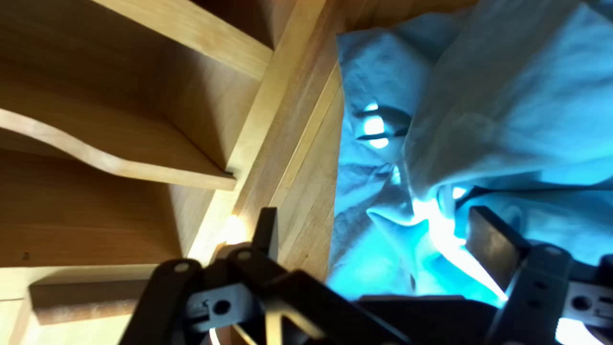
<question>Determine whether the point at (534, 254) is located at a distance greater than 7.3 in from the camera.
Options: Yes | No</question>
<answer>No</answer>
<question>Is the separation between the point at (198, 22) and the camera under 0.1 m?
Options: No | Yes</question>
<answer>No</answer>
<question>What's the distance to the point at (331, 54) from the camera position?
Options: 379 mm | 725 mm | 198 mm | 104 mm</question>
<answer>379 mm</answer>
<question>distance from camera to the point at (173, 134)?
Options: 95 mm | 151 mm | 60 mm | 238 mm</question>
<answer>238 mm</answer>
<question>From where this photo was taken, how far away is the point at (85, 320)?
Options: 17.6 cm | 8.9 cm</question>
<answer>17.6 cm</answer>
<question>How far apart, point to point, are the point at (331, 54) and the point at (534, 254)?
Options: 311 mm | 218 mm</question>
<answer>311 mm</answer>
